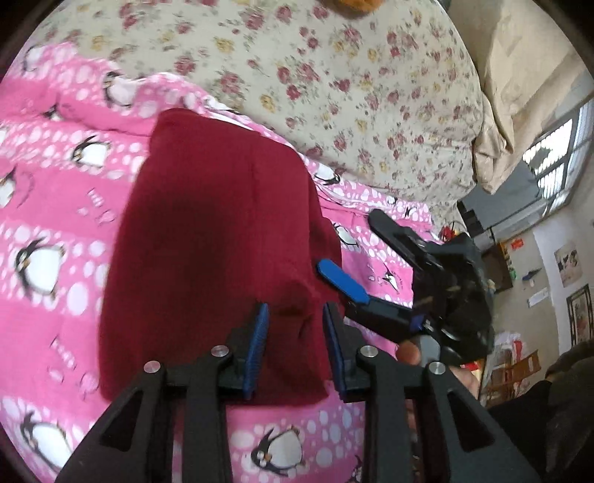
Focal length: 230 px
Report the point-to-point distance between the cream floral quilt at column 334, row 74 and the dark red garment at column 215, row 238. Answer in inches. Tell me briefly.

Roughly 12.4 in in a straight line.

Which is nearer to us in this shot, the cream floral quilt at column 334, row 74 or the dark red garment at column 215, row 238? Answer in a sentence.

The dark red garment is closer.

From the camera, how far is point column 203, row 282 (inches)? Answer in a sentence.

It's roughly 5.7 in from the lens.

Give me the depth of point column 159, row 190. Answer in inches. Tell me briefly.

Maybe 5.8 in.

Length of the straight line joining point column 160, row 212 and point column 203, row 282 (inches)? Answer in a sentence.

It's about 2.4 in.

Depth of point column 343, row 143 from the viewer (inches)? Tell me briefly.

Roughly 13.2 in.

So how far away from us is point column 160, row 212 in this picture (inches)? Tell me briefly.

5.7 in or so.

